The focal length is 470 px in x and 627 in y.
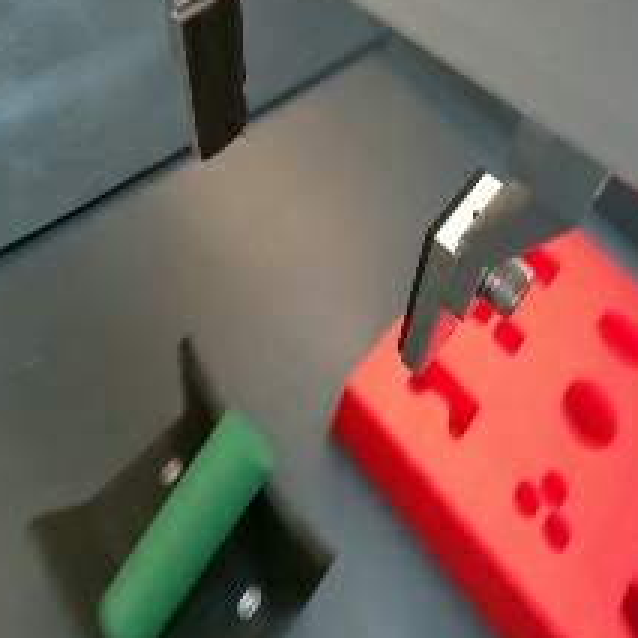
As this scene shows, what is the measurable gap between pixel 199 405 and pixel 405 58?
1.418 ft

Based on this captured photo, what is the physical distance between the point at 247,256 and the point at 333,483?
0.157 metres

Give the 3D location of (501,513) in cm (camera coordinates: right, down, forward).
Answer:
(10.5, 8.5, 27.7)

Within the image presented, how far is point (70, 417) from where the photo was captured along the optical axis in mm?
299

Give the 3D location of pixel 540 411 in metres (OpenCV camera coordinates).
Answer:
(0.144, 0.046, 0.315)

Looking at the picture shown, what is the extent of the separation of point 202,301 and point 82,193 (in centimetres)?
12.2

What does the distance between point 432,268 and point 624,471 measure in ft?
0.886

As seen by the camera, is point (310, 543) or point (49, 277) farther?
point (49, 277)

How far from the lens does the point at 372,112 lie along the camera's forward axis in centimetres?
50.2

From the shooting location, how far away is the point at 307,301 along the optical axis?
1.245 feet

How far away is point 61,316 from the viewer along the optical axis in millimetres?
329

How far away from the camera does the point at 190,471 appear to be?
23.0cm

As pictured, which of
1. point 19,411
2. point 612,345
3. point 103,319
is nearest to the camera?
point 19,411

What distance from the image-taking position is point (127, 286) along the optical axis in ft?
1.153

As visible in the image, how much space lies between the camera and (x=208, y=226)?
0.392 metres

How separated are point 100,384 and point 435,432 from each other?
224 mm

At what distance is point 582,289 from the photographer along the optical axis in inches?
14.68

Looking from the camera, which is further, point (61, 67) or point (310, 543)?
point (61, 67)

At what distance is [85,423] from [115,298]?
0.257 feet

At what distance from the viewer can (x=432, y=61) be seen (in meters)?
0.562

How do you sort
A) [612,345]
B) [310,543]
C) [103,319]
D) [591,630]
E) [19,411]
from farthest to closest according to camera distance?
[612,345] > [103,319] > [19,411] > [591,630] > [310,543]

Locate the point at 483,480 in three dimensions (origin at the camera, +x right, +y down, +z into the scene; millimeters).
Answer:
(97, 72, 284)
